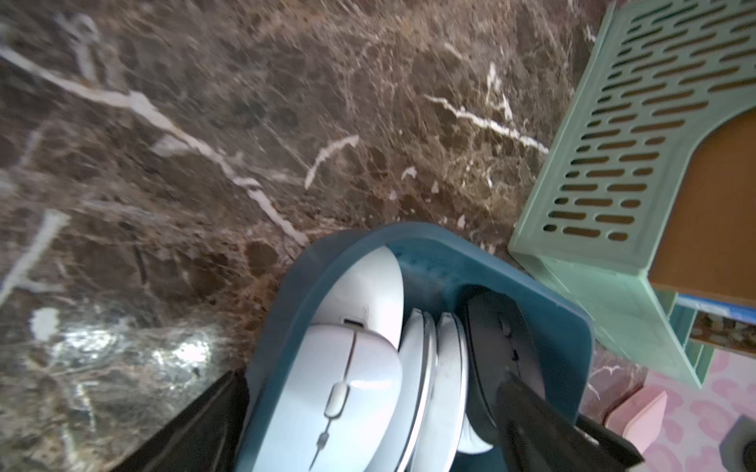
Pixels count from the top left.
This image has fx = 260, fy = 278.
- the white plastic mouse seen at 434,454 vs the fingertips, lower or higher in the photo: lower
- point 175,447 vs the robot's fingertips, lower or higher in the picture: lower
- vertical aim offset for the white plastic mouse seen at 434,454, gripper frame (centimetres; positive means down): 6.5
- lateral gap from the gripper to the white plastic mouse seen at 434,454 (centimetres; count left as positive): -3.3
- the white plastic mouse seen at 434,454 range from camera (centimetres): 13.3
